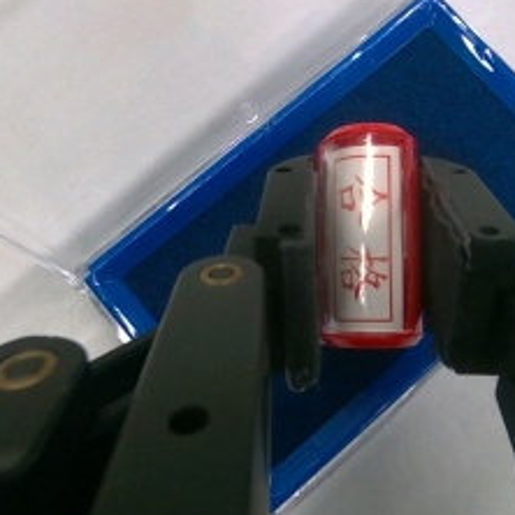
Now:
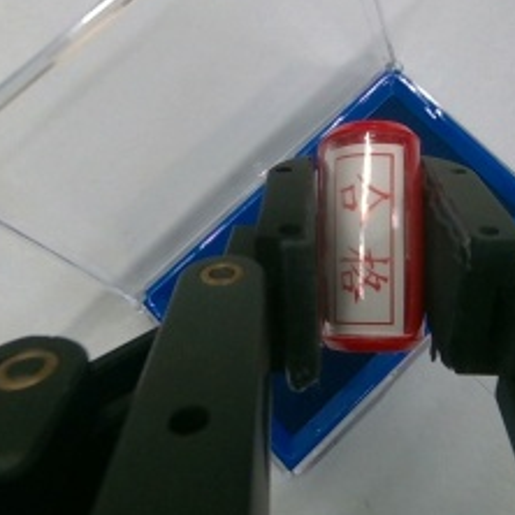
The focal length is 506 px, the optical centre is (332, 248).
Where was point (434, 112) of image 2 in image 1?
[482, 53]
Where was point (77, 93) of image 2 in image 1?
[14, 1]
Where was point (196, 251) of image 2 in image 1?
[159, 217]
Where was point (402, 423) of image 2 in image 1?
[418, 452]
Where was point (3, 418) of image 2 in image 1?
on the gripper
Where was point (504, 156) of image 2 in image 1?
out of view
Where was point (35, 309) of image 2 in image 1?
out of view
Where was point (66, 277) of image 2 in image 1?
out of view
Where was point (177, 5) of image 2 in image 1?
out of view
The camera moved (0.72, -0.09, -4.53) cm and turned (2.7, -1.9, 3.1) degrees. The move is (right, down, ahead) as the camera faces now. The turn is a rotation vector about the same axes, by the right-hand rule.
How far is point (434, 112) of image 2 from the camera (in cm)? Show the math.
Match in image 1: (482, 53)
Lens distortion: small
Without the rotation = (482, 53) rotated by (-2.7, 1.9, -3.1) degrees = (488, 70)
Shift in x = 488 - 434 = 54 px
Pixels from centre = 488 - 332 = 156 px
Depth = (focal length * move right - pixels from centre * move ahead) / shift = (506 * 0.72 - 156 * (-4.53)) / 54 = (364.32 - (-706.68)) / 54 = 1071 / 54 = 19.8 cm
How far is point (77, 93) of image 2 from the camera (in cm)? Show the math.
Match in image 1: (14, 1)
Lens distortion: small
Without the rotation = (14, 1) rotated by (-2.7, 1.9, -3.1) degrees = (31, 51)
Shift in x = 31 - 77 = -46 px
Pixels from centre = 31 - 332 = -301 px
Depth = (focal length * move right - pixels from centre * move ahead) / shift = (506 * 0.72 - (-301) * (-4.53)) / (-46) = (364.32 - 1363.53) / (-46) = -999.21 / (-46) = 21.7 cm
